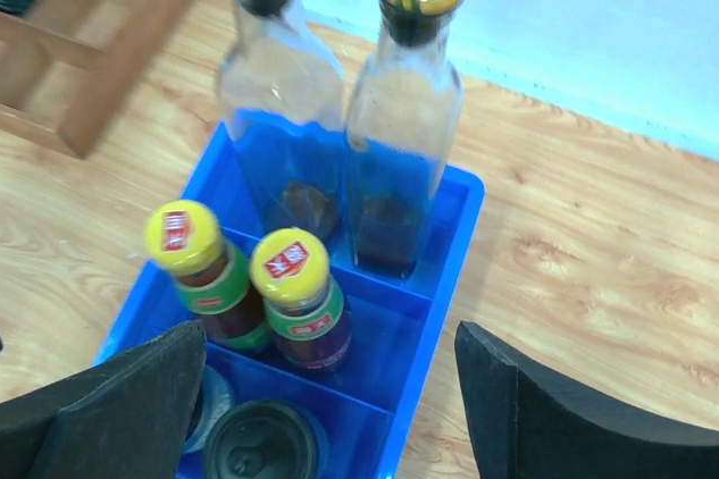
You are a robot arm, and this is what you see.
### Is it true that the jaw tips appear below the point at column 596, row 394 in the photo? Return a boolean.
false

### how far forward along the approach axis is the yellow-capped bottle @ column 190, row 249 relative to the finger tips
6.1 centimetres

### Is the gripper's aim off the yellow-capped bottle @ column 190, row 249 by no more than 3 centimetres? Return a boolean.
false

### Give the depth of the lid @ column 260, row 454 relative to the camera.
25.7 centimetres

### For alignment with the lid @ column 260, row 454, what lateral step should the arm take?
4.0 centimetres to the left

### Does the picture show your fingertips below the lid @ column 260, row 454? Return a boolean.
false

